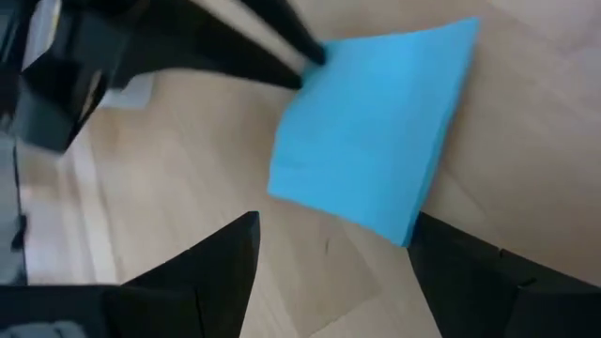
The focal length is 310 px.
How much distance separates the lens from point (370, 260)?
4.76 inches

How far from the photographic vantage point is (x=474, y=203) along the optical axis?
0.10m

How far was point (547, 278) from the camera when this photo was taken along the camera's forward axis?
0.198 ft

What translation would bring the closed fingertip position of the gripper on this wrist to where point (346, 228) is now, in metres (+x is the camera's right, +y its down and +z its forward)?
(0.008, 0.006, 0.019)

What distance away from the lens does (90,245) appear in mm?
285

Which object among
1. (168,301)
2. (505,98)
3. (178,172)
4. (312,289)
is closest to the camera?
(168,301)

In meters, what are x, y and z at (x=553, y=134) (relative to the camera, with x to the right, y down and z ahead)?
(0.075, -0.011, 0.090)

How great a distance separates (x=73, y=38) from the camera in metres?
0.11

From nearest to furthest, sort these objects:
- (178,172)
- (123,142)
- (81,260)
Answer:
(178,172) < (123,142) < (81,260)

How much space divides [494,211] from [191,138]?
0.573ft

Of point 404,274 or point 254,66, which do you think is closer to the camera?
point 404,274

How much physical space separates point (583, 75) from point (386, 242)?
80mm

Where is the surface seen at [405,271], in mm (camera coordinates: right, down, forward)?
(38, 38, 112)

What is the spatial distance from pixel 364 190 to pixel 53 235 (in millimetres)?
397

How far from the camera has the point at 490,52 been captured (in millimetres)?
102

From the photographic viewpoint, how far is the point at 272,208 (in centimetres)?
15.4

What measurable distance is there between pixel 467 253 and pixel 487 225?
34 millimetres

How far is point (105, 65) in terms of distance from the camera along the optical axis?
0.12m

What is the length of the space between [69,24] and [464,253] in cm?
14.4

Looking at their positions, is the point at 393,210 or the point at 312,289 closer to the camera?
the point at 393,210

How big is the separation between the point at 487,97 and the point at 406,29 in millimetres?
42

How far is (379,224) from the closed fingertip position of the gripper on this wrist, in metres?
0.02

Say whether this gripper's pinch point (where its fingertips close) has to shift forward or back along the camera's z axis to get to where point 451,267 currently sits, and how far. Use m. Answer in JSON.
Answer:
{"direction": "back", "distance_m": 0.031}

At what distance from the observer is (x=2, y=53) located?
17.54 inches

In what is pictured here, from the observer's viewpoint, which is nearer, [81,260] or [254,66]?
[254,66]

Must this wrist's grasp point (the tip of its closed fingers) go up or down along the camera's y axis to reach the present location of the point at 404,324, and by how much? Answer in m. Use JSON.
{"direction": "down", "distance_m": 0.038}

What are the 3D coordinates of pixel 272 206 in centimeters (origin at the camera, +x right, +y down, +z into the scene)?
(-1.5, 1.8, 15.4)
